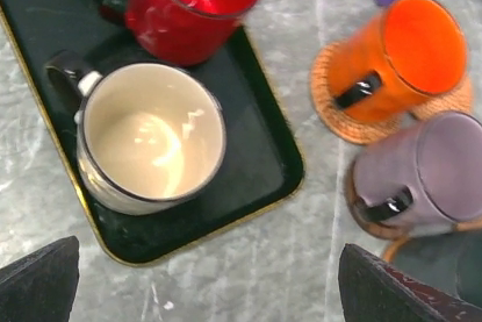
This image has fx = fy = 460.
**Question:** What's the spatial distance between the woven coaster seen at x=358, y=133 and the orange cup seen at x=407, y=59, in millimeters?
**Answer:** The Euclidean distance from the woven coaster seen at x=358, y=133 to the orange cup seen at x=407, y=59 measures 79 millimeters.

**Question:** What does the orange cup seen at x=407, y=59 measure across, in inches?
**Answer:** The true width of the orange cup seen at x=407, y=59 is 3.1 inches.

